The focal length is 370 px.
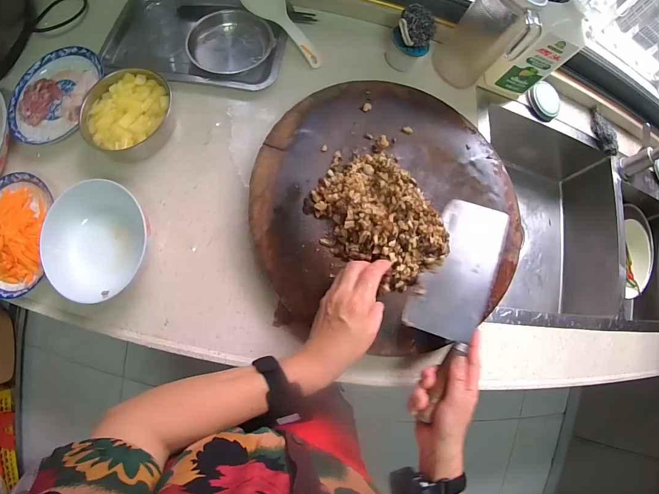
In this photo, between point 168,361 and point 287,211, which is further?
point 168,361

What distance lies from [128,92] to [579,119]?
863 millimetres

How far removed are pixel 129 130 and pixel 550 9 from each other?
0.628 meters

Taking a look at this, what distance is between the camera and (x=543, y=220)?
804 millimetres

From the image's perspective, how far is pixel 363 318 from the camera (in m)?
0.375

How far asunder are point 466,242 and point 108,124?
50.8 cm

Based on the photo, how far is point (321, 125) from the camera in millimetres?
479

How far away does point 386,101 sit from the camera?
1.651ft

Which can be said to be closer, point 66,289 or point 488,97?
point 66,289

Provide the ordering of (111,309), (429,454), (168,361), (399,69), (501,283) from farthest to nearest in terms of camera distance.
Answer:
(168,361) → (399,69) → (501,283) → (111,309) → (429,454)

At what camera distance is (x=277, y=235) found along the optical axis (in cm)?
44.1

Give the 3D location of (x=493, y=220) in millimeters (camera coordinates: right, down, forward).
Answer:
(221, -34, 469)

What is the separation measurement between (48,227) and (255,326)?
29.8 cm

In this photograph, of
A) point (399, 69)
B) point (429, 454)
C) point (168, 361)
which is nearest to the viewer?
point (429, 454)

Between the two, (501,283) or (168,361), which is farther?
(168,361)

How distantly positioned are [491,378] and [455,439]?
0.178m

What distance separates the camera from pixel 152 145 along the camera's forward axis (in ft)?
1.537

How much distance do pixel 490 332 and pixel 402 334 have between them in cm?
15.7

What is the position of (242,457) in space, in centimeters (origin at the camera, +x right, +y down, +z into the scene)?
(-6.3, 16.1, 24.5)

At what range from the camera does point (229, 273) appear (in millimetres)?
470

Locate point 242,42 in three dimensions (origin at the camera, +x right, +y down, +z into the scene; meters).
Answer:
(-0.137, -0.328, 0.524)

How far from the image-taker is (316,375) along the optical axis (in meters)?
0.356

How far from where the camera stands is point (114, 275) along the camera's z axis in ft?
1.379
